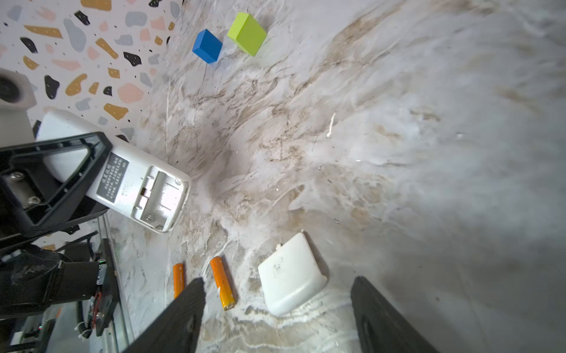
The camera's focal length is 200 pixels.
Comparing the green cube seen at x=246, y=32 with the label seen at x=116, y=164, the object farther away from the gripper's fingertips is the green cube.
For the label seen at x=116, y=164 to get to the blue cube seen at x=207, y=46, it must be dragged across the image to the right.
the depth move for the label seen at x=116, y=164 to reach the blue cube seen at x=207, y=46, relative to the camera, is farther
Gripper direction (vertical, image) to get closer to the blue cube seen at x=207, y=46: up.
